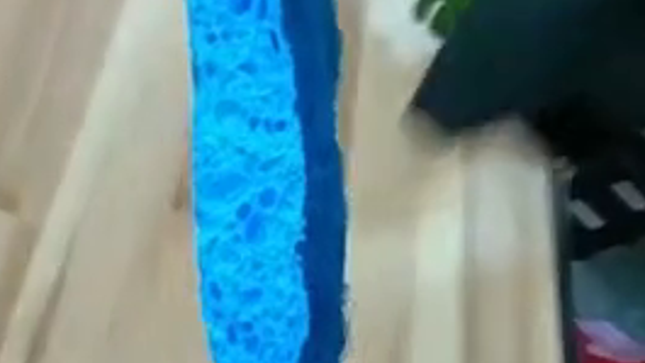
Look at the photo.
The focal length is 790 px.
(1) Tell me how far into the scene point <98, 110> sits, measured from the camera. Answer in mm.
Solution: 287 millimetres
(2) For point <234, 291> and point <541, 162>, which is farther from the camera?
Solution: point <541, 162>
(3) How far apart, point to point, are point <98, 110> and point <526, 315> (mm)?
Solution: 284 millimetres
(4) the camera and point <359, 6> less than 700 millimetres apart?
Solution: yes
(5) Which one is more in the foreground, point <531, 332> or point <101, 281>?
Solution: point <101, 281>
